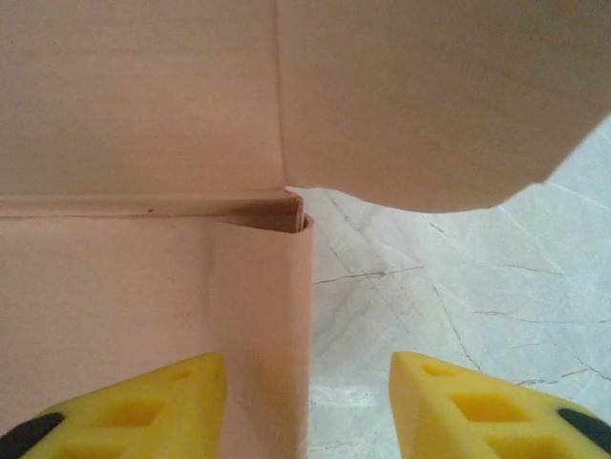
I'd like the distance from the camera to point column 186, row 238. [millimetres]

118 millimetres

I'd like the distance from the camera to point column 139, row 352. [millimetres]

124 millimetres

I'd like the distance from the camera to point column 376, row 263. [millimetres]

125 millimetres

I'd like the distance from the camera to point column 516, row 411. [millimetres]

65 millimetres

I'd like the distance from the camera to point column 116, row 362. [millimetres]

125 millimetres

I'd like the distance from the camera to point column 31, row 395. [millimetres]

127 millimetres

